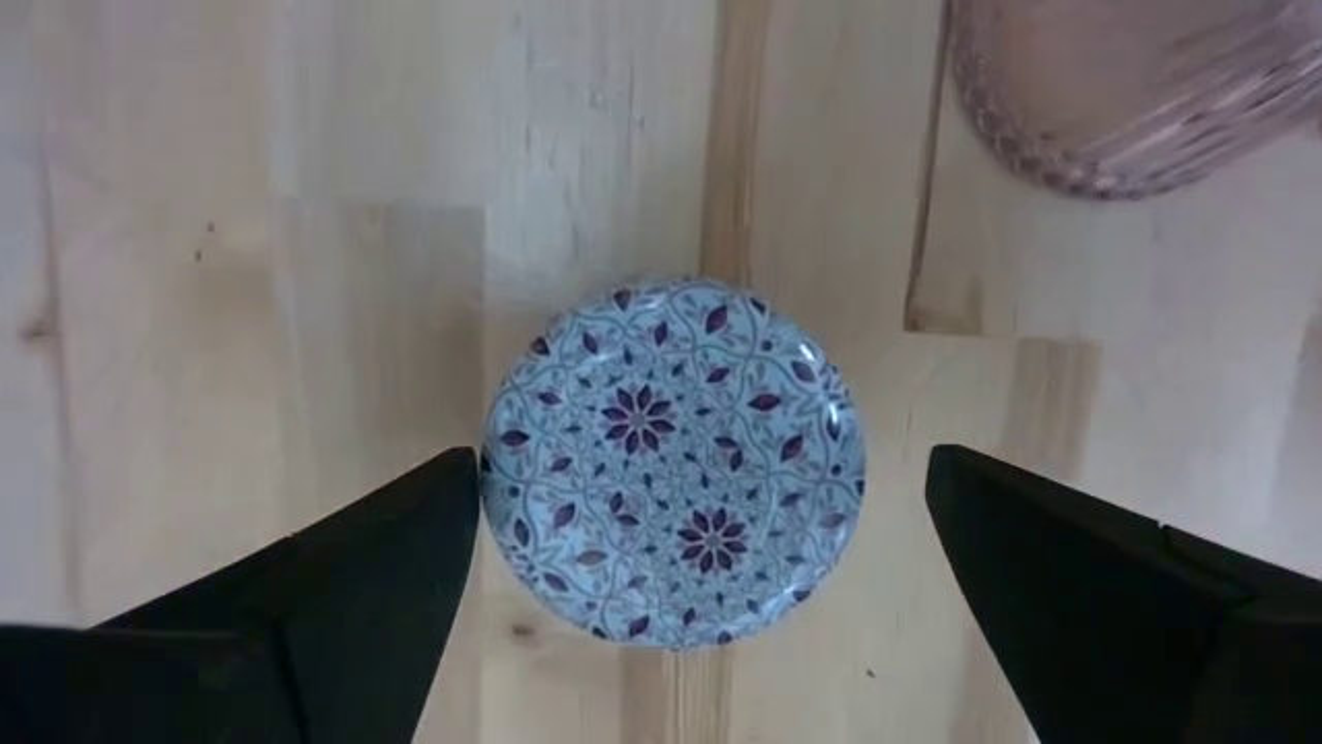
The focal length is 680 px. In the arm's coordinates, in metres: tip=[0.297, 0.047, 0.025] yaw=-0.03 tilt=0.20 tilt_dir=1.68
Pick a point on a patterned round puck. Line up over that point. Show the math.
Patterned round puck: at (672, 459)
Going straight down, the gripper lands at: (724, 487)
Offset right in the image ~ -0.008 m
Offset up in the image ~ 0.007 m
Image right, in the arm's axes = (cos(yaw), sin(yaw)) = (cos(-0.03), sin(-0.03)) = (1.000, -0.030)
Image up, in the arm's axes = (-sin(yaw), cos(yaw)) = (0.030, 1.000)
Move = offset right * image right + offset up * image up = -0.008 * (1.000, -0.030) + 0.007 * (0.030, 1.000) = (-0.008, 0.007) m
New position = tip + move = (0.297, 0.047) + (-0.008, 0.007) = (0.289, 0.054) m
Distance to move = sqrt((-0.008)**2 + 0.007**2) = 0.011 m
Lined up already (within 0.02 m)? 0.011 < 0.02, so yes
